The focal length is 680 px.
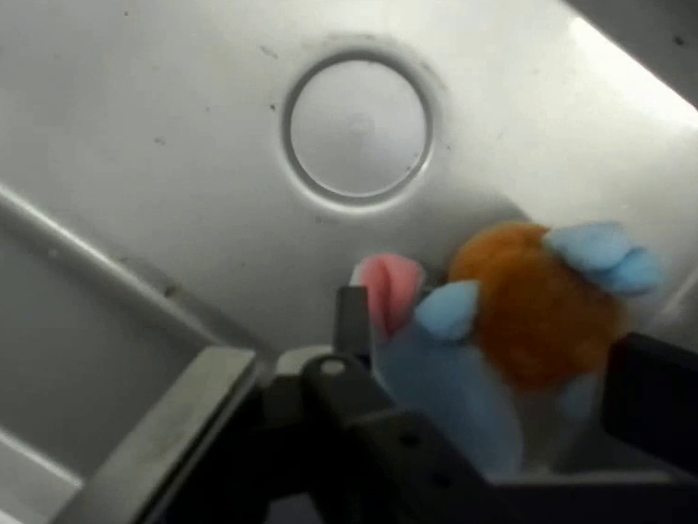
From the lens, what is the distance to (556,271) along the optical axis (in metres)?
0.15

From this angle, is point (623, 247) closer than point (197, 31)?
Yes

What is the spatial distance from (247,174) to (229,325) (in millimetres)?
45

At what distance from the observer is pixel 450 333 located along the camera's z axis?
0.15m

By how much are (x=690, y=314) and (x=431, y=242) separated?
7.5 centimetres

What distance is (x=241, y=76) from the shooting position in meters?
0.18

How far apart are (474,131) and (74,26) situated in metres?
0.11

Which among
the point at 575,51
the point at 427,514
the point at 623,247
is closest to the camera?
the point at 427,514

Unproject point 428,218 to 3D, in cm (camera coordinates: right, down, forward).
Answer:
(2.2, -1.2, 19.1)

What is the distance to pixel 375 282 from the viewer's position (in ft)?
0.56

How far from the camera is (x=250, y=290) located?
198 mm

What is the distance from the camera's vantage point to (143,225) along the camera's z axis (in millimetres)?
194

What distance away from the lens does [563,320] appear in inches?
6.09

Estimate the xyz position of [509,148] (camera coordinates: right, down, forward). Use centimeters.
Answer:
(4.4, -3.2, 18.6)

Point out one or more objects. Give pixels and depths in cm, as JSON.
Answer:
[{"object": "sink", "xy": [152, 70], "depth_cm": 18.4}, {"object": "plush toy", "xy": [537, 312], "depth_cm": 15.5}]

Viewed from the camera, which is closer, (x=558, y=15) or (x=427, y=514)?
(x=427, y=514)

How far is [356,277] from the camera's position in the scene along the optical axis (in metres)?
0.18

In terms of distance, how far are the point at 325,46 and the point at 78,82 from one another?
0.219 ft
